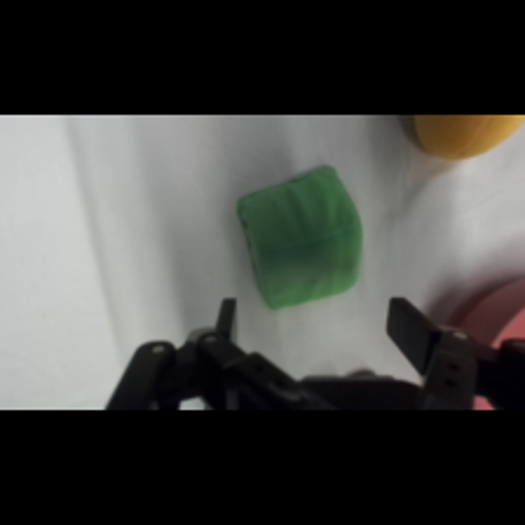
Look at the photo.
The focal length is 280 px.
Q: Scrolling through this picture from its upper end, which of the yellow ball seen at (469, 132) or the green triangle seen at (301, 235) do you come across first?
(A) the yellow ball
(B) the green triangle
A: A
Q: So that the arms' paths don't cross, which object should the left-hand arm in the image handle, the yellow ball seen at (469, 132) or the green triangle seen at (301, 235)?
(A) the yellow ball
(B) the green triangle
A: B
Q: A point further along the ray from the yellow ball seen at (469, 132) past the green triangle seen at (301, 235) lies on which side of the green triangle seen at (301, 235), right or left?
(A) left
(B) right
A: A
